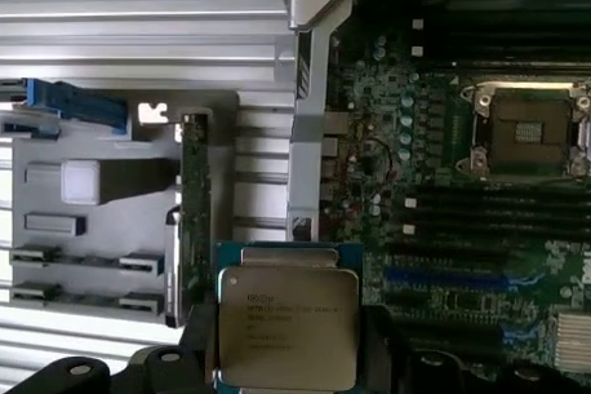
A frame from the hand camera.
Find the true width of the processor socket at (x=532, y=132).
around 8.2 centimetres
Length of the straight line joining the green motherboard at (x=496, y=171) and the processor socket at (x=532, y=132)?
around 3.9 centimetres
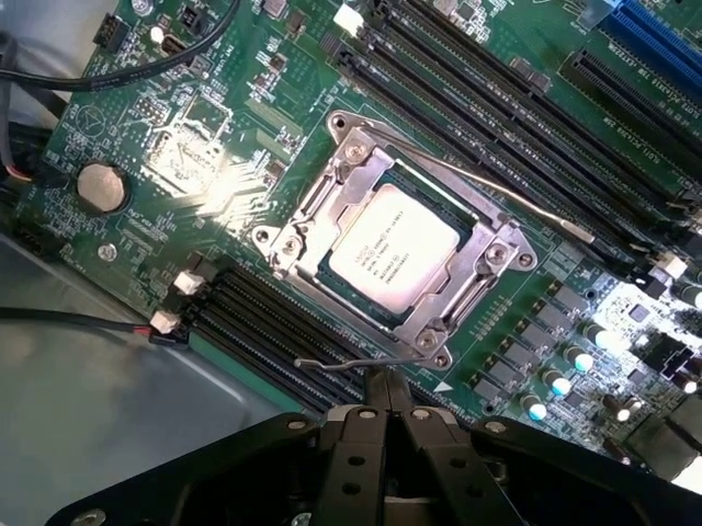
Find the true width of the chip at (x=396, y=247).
around 3.9 centimetres
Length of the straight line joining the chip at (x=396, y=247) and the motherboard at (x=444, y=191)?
around 2.9 centimetres
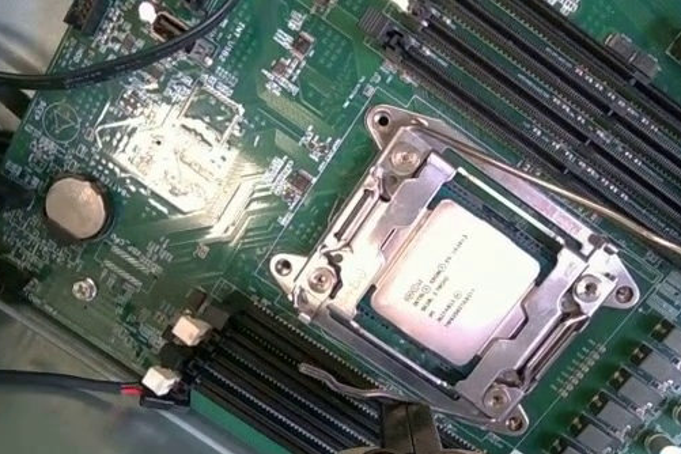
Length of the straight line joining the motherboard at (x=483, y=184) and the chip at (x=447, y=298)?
around 3.6 centimetres
